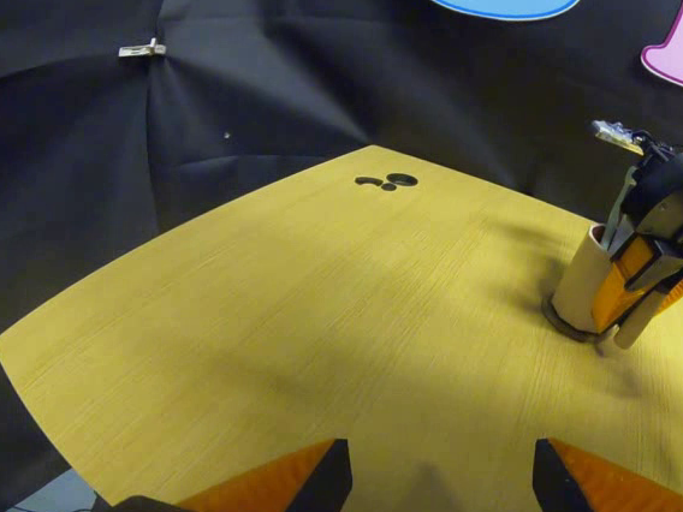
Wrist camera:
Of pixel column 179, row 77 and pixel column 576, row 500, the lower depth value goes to pixel column 576, row 500.
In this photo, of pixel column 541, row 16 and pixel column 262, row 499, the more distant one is pixel column 541, row 16.
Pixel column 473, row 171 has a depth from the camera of 68.3 centimeters.
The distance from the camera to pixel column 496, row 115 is 58.5 centimeters.
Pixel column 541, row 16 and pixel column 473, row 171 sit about 35.6 centimeters from each other.
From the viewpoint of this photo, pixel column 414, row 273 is 41.0 centimeters away.
